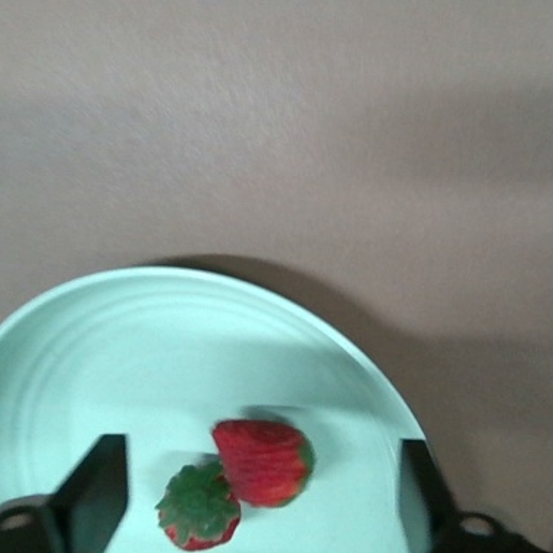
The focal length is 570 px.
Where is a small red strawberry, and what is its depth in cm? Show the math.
Location: (267, 456)
Edges: (223, 463), (313, 463)
Apparent span = 313 - 223 = 90 px
True span: about 3.3 cm
Depth = focal length * true span / apparent span = 570 * 3.3 / 90 = 20.9 cm
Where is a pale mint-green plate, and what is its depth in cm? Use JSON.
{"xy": [153, 354], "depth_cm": 22.5}
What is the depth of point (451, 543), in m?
0.105
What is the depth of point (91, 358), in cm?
23.0
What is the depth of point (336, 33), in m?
0.191
